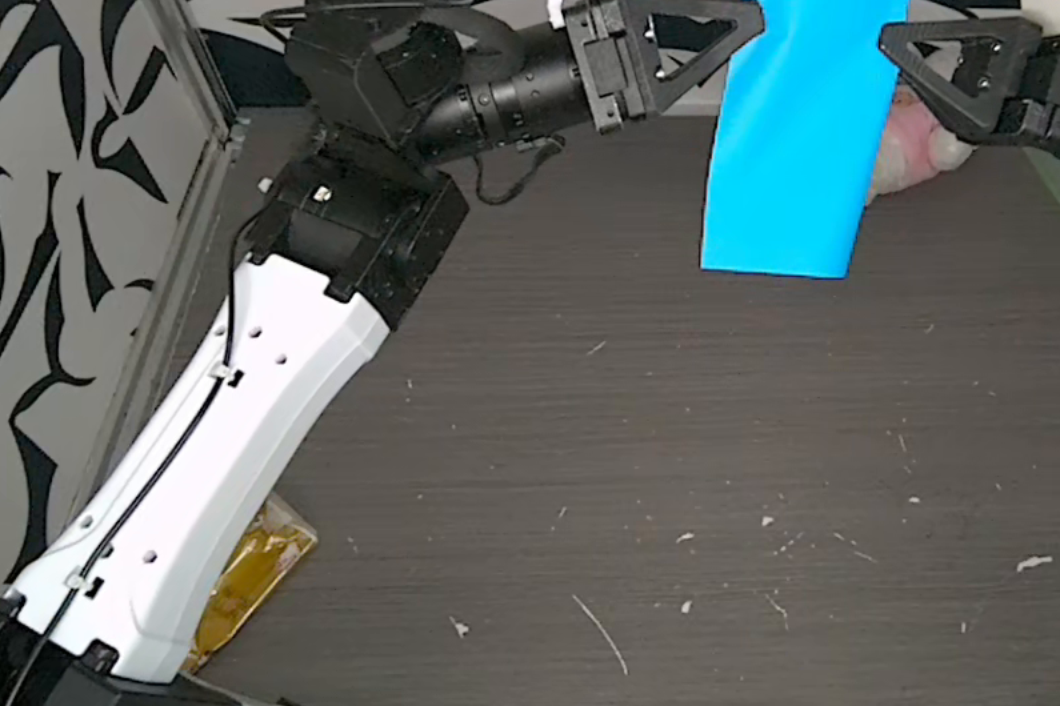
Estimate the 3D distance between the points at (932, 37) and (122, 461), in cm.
45.1
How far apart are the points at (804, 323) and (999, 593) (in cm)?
30.6
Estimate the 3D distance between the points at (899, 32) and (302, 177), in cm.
32.6
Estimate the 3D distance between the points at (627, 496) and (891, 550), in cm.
24.0
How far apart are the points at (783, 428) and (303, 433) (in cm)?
57.8
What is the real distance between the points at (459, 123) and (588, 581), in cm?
52.1
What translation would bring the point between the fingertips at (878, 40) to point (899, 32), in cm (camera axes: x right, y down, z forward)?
1.1, -0.4, -0.2
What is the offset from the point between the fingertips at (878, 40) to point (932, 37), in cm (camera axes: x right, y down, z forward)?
3.0, -0.1, -0.1
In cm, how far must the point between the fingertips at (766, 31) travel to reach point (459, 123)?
16.8
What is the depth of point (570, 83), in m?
0.508
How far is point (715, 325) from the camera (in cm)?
103.7
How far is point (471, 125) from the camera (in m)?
0.510
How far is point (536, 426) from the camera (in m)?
0.969
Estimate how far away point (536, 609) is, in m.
0.860
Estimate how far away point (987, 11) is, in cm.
116.1
